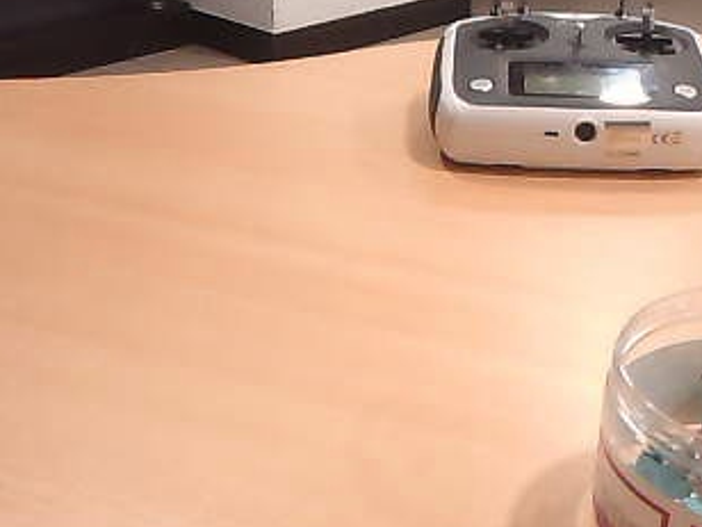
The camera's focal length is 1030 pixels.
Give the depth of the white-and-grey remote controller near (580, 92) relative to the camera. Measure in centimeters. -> 58.4 cm.
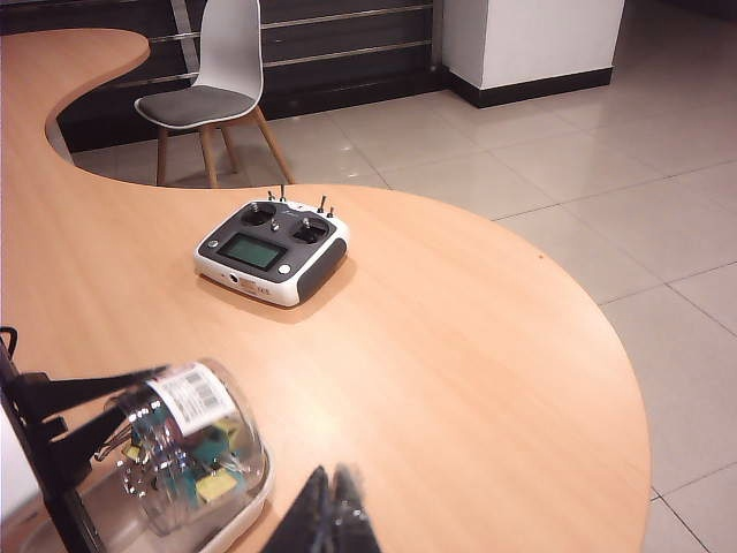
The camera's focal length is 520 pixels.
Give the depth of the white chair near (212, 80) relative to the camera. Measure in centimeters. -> 230.3 cm.
